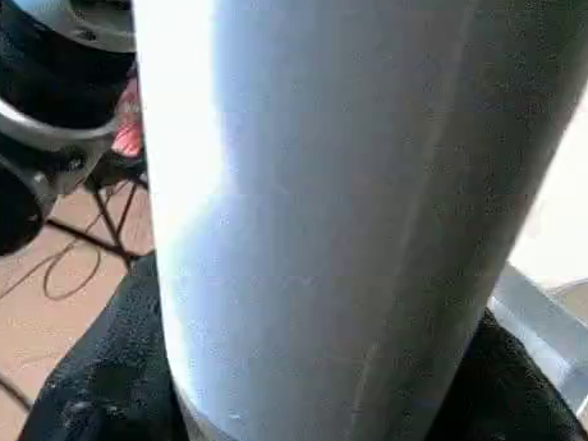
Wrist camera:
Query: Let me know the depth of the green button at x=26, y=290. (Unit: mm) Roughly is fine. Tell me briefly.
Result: I can't answer that: there isn't a green button in the photo.
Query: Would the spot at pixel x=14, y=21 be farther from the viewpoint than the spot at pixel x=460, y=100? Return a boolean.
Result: true
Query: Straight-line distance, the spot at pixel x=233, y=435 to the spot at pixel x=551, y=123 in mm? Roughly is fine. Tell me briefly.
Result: That's roughly 51 millimeters.
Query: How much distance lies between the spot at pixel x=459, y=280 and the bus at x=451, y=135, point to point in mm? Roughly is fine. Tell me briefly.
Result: I don't see the bus anywhere in the frame.
